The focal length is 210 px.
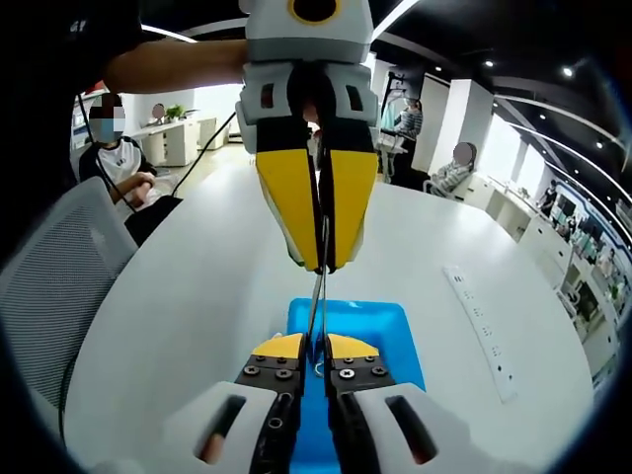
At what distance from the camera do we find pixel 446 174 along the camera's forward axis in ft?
5.390

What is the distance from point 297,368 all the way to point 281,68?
0.160 m

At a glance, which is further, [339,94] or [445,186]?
[445,186]

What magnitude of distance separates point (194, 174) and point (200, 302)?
2.836 m

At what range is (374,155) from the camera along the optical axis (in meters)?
0.082

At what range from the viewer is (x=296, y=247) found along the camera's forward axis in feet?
0.244

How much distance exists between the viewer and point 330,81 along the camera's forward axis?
9.6 cm

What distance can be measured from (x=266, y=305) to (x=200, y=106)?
15.542 ft

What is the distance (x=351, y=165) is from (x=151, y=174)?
1.121 metres

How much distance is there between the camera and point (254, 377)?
64 millimetres

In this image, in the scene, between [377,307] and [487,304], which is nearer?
[377,307]

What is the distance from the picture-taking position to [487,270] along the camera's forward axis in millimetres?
382

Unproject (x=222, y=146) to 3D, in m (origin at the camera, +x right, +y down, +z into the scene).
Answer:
(-1.978, -1.993, 3.733)

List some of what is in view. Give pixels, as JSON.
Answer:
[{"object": "thin silver metal tweezers", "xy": [318, 296]}]

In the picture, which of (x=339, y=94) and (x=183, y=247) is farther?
(x=183, y=247)

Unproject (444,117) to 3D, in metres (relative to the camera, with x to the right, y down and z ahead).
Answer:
(2.577, -2.519, 3.072)

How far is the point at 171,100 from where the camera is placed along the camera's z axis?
2.640 metres

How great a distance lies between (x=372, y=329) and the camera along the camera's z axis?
0.736ft
